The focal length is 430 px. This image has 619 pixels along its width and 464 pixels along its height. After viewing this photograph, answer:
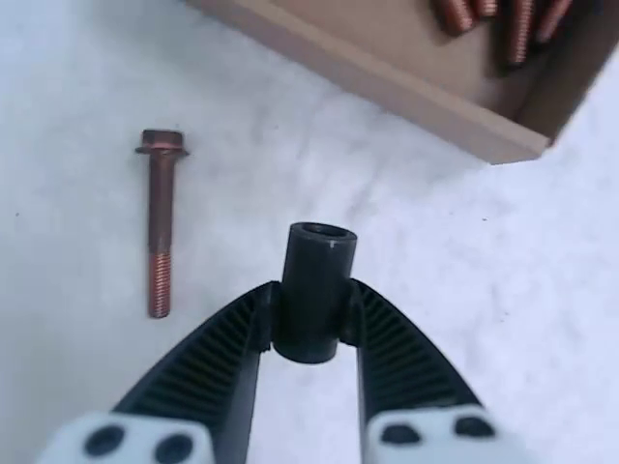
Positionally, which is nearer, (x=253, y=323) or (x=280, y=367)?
(x=253, y=323)

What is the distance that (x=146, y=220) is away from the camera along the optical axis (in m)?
0.177

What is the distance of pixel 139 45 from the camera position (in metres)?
0.172

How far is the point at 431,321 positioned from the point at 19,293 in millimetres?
170

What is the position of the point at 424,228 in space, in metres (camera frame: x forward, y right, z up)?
(0.176, 0.042, 0.002)

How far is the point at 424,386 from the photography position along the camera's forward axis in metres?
0.089

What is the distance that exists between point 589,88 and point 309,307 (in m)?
0.108

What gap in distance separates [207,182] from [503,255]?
123mm

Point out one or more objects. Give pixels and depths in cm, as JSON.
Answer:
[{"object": "sleeve", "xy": [320, 257], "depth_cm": 11.5}, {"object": "copper-brown bolt", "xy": [160, 226], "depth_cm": 17.2}]

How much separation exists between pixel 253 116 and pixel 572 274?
0.143 meters

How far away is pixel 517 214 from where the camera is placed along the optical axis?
6.90 inches

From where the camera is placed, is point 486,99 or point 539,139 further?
point 486,99

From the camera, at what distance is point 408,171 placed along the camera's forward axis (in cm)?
17.5

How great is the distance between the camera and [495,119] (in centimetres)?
13.2

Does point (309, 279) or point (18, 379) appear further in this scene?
point (18, 379)

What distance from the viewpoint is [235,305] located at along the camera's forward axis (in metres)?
0.115

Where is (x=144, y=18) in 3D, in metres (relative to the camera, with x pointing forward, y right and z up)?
(0.171, -0.068, 0.084)

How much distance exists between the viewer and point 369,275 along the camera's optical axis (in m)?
0.178
